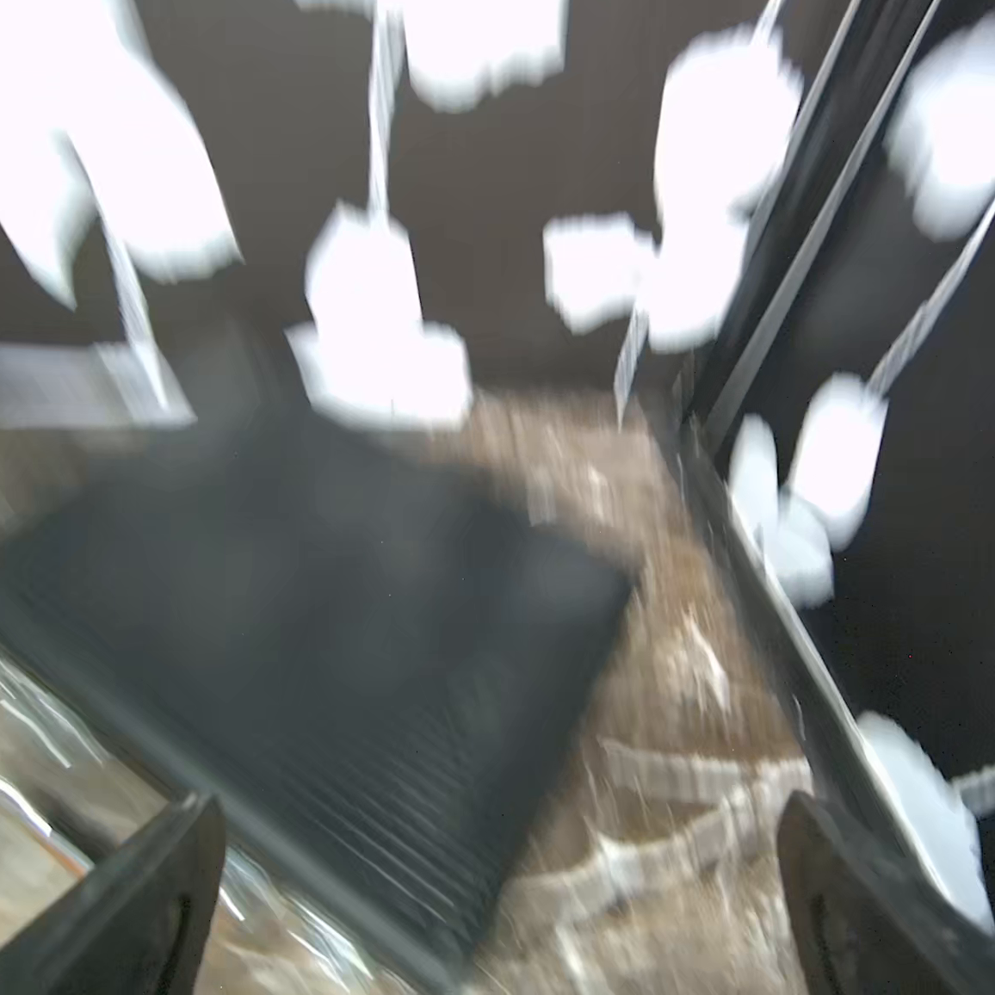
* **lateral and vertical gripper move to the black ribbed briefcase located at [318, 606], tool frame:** left 7 centimetres; down 6 centimetres
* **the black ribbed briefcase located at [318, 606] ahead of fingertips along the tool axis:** 13 centimetres
